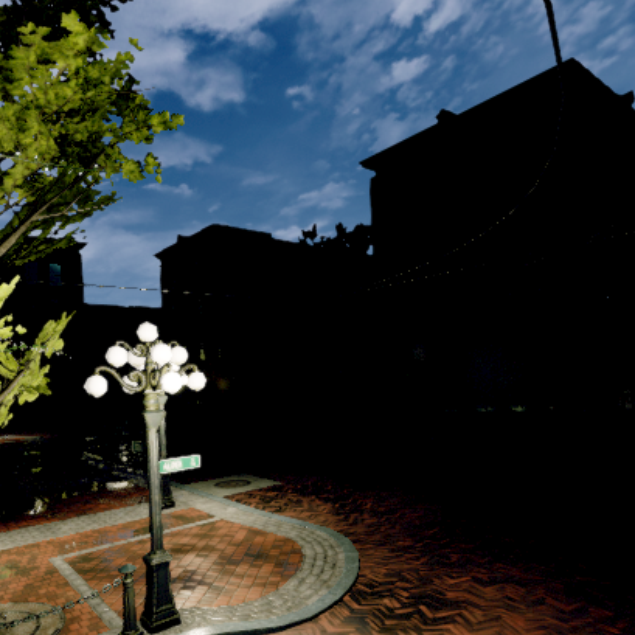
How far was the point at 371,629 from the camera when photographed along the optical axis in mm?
5669

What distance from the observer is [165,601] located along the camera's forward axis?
18.4 feet

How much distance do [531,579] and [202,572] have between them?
16.2ft

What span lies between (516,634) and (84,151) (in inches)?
305

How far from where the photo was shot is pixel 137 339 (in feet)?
147

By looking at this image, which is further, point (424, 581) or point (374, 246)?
point (374, 246)

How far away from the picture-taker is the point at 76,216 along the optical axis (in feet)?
22.3

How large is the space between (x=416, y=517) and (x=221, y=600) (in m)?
5.03

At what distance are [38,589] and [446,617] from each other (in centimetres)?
587

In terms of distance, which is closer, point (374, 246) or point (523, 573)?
point (523, 573)

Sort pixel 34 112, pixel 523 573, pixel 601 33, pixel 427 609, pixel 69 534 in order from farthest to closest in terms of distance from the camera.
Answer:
pixel 601 33, pixel 69 534, pixel 523 573, pixel 427 609, pixel 34 112

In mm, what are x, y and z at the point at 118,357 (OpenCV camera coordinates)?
(-2320, 502, 5708)

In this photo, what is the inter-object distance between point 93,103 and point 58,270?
135 feet

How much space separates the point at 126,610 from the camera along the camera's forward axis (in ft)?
17.4

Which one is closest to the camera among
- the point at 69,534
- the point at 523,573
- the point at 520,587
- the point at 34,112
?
the point at 34,112

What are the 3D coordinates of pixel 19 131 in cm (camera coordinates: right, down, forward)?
(-320, -195, 550)

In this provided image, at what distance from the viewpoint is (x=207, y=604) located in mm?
6288

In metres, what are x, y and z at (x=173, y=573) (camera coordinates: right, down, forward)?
(-2.24, 3.99, 7.23)

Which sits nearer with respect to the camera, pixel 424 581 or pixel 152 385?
pixel 152 385

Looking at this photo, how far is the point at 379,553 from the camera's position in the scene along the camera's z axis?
8.20m

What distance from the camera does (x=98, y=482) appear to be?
1446 cm

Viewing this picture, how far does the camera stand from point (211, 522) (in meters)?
9.89

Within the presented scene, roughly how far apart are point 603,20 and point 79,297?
285 feet
